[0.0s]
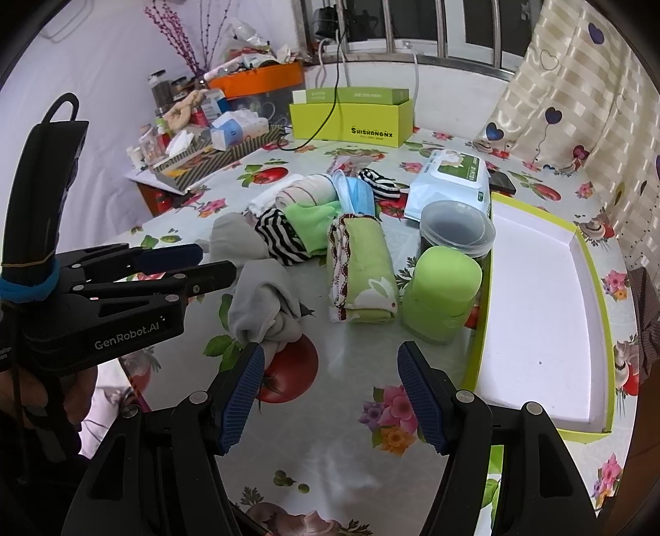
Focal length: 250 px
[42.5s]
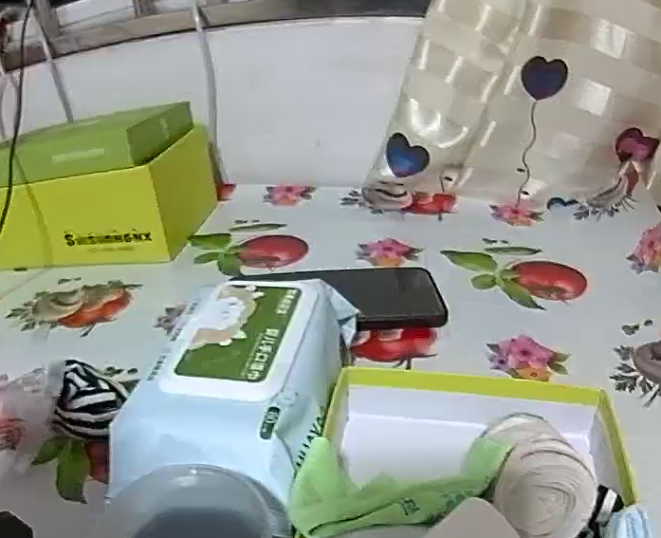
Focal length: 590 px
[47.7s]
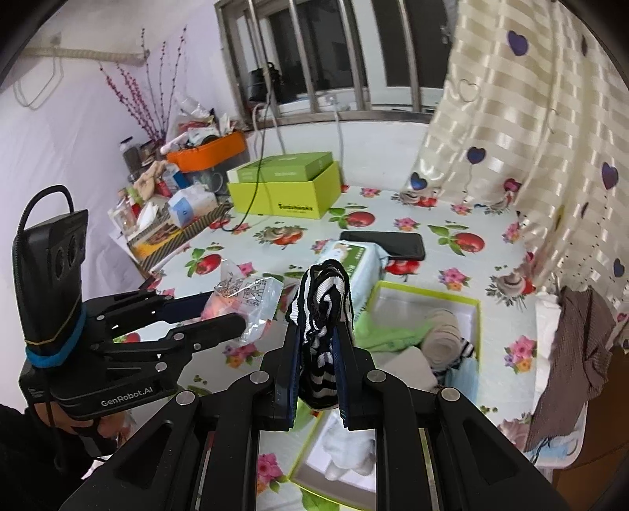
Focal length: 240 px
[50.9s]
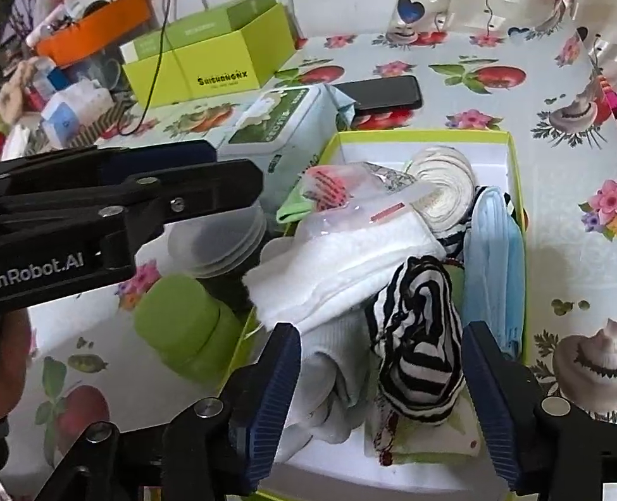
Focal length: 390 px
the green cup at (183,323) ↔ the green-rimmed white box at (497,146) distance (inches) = 10.4
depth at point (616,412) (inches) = 5.8
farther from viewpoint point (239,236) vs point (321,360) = point (239,236)
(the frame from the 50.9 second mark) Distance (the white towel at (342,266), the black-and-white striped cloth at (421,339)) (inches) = 2.2
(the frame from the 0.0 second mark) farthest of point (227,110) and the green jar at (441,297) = point (227,110)
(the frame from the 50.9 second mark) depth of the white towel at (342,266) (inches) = 7.5
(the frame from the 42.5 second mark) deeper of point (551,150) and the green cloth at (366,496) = point (551,150)
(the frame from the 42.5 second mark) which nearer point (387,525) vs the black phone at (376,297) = point (387,525)
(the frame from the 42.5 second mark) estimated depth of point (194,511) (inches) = 8.2
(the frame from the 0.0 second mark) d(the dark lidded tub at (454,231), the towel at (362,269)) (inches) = 3.5
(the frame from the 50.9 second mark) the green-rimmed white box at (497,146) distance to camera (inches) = 11.1
